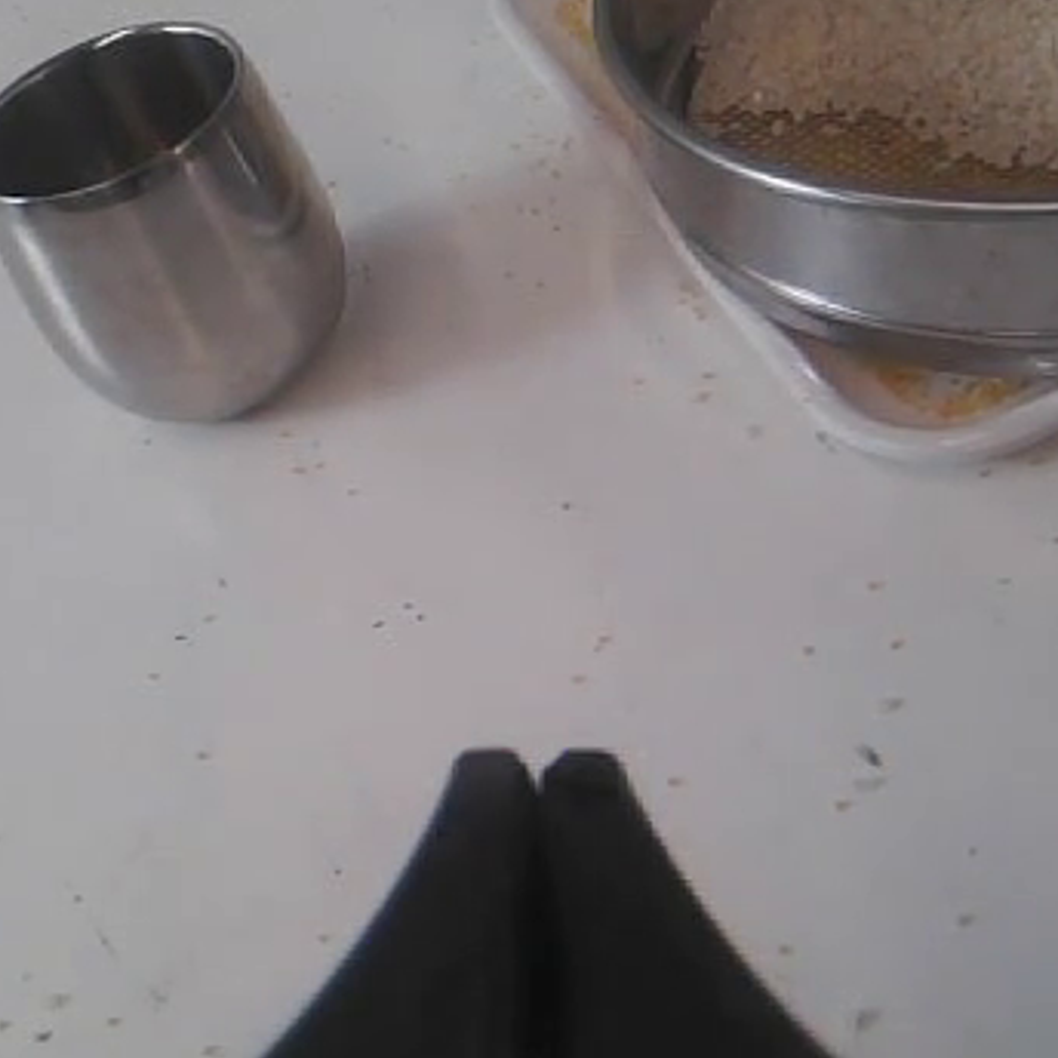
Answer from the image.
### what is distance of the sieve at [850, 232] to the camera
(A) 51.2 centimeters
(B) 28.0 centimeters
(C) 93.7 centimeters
(B)

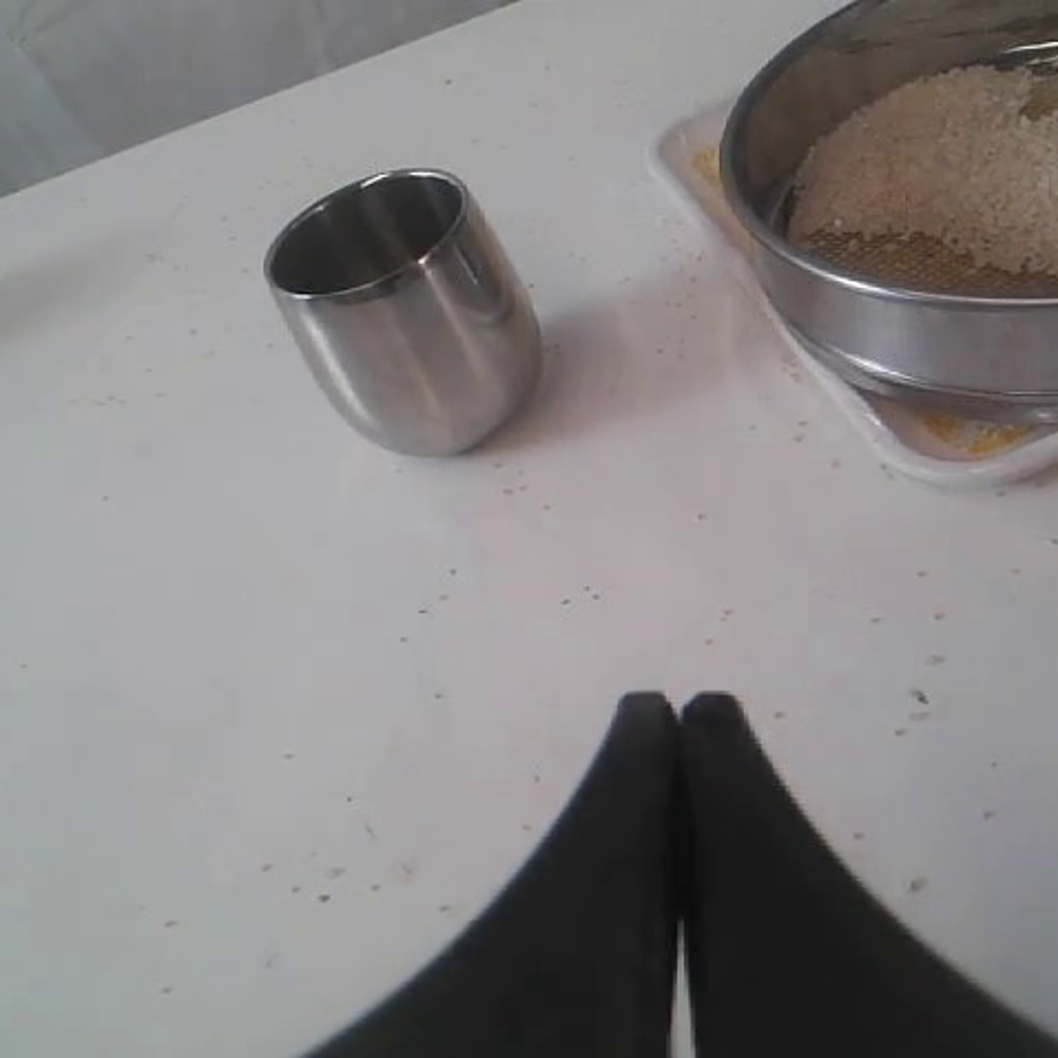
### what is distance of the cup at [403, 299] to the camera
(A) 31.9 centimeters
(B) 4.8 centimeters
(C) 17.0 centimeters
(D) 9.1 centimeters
(A)

